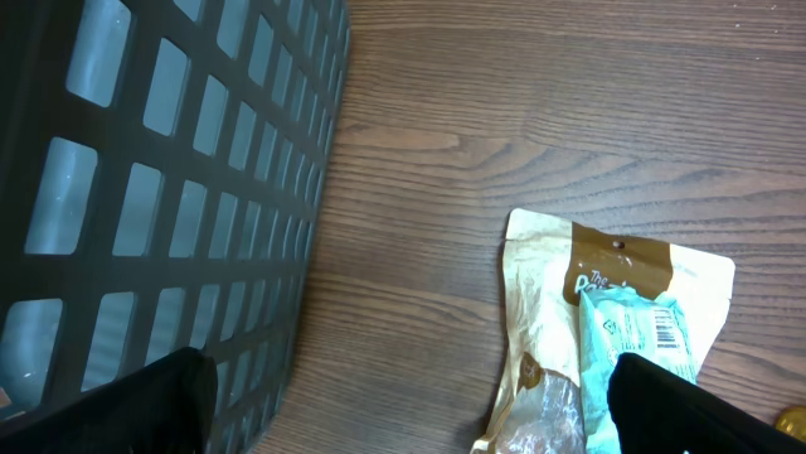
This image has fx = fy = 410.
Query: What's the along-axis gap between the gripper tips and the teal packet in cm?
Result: 12.5
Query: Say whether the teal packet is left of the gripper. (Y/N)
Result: N
